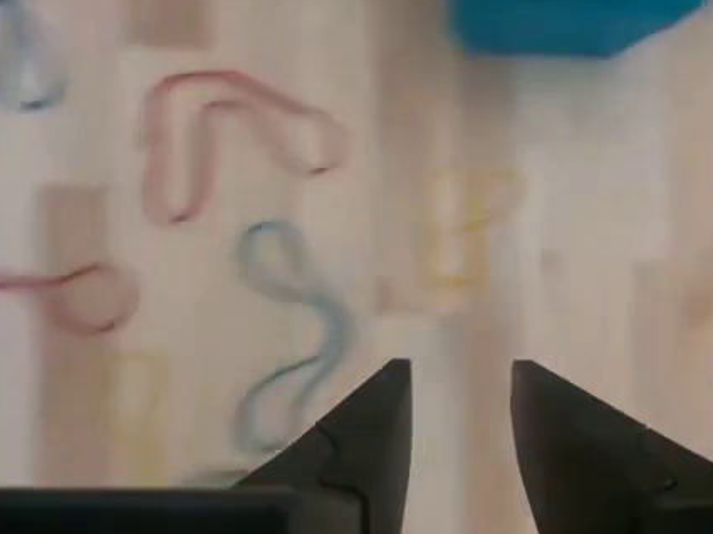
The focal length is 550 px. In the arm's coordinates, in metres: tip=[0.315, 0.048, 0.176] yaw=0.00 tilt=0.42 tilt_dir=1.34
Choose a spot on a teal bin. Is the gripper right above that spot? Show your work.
Teal bin: at (515, 15)
Spot straight below the gripper: (397, 336)
Offset right in the picture: about 0.057 m
Offset up in the picture: about 0.163 m
Picture right, in the arm's axes = (cos(yaw), sin(yaw)) = (cos(0.00), sin(0.00)) = (1.000, 0.000)
Picture up, in the arm's axes = (-sin(yaw), cos(yaw)) = (0.000, 1.000)
Move = offset right * picture right + offset up * picture up = 0.057 * (1.000, 0.000) + 0.163 * (0.000, 1.000) = (0.057, 0.163) m
New position = tip + move = (0.315, 0.048) + (0.057, 0.163) = (0.372, 0.211) m
Distance to move = sqrt(0.057^2 + 0.163^2) = 0.173 m
Lined up (within 0.02 m)? 0.173 >= 0.02, so no
